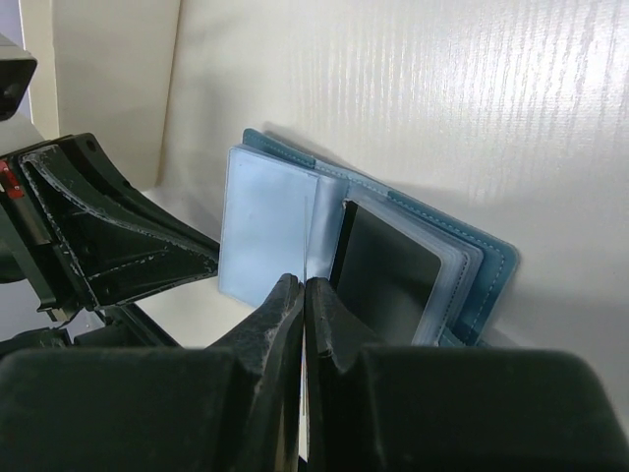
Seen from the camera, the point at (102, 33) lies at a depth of 25 cm.
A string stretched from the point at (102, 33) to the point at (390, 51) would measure 20 cm.
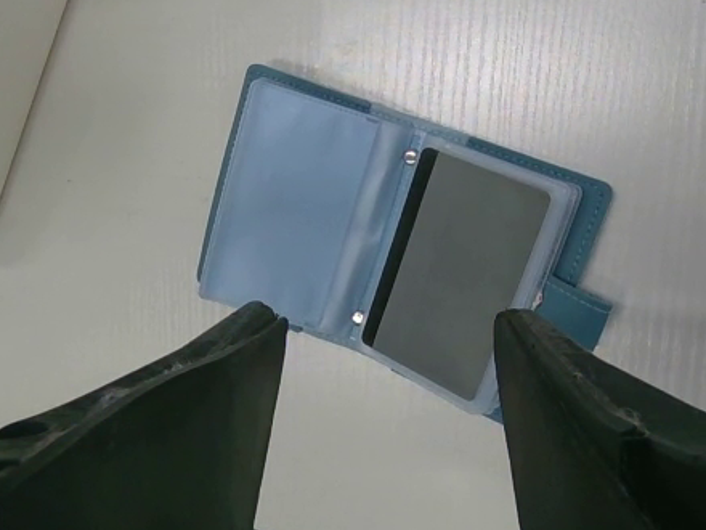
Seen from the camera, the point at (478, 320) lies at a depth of 24 cm.
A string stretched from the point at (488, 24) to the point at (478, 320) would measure 11 cm.
